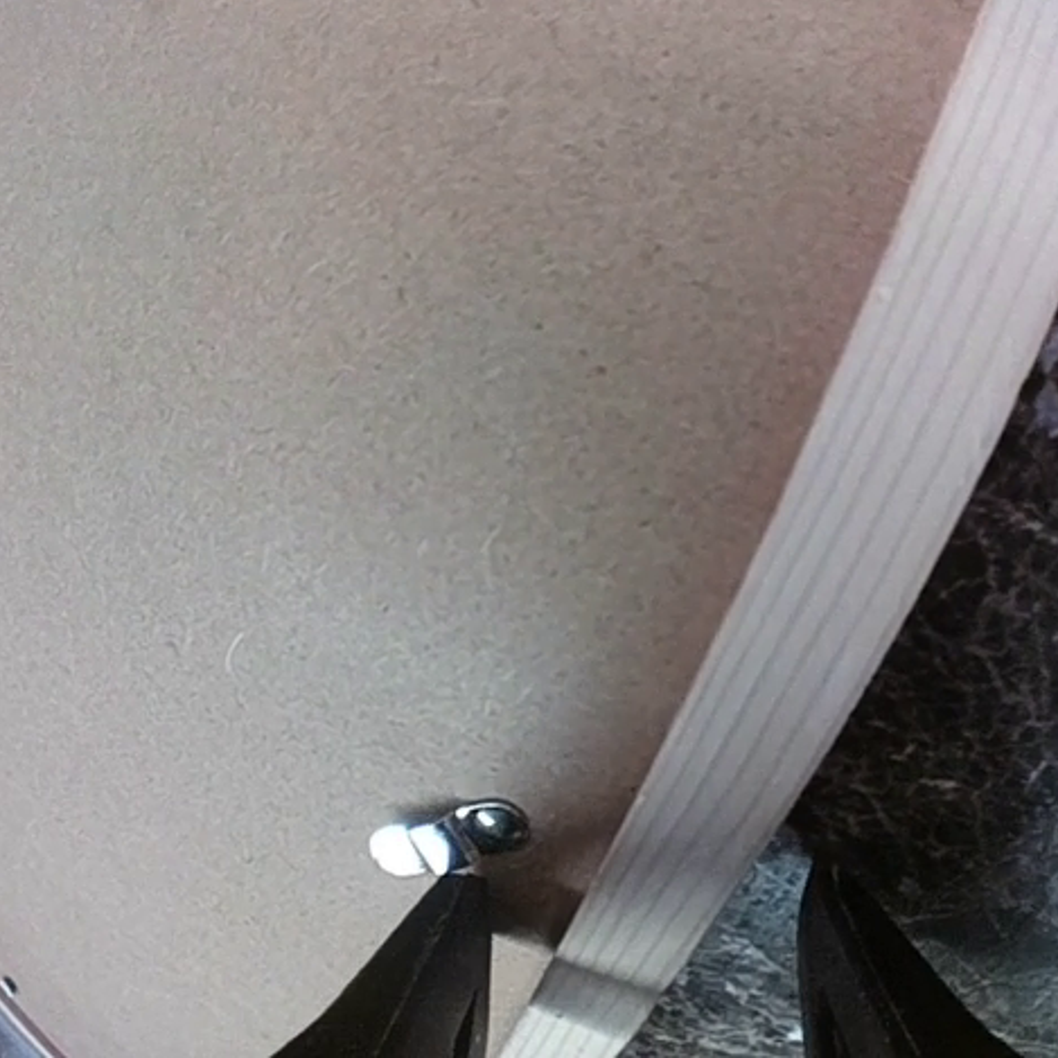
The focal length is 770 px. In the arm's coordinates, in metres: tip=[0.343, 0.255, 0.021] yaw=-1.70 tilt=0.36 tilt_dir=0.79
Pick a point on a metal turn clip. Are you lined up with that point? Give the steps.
Metal turn clip: pixel (452, 840)
Where the gripper would land: (646, 910)
Offset right in the image ~ -0.029 m
Offset up in the image ~ 0.005 m
Image right, in the arm's axes = (cos(yaw), sin(yaw)) = (cos(-1.70), sin(-1.70)) = (-0.129, -0.992)
Image up, in the arm's axes = (-sin(yaw), cos(yaw)) = (0.992, -0.129)
Move = offset right * image right + offset up * image up = -0.029 * (-0.129, -0.992) + 0.005 * (0.992, -0.129) = (0.009, 0.028) m
Goal = tip + move = (0.343, 0.255) + (0.009, 0.028) = (0.352, 0.283) m
Distance to move = sqrt(0.009**2 + 0.028**2) = 0.029 m
Lined up (within 0.02 m)? 0.029 >= 0.02, so no
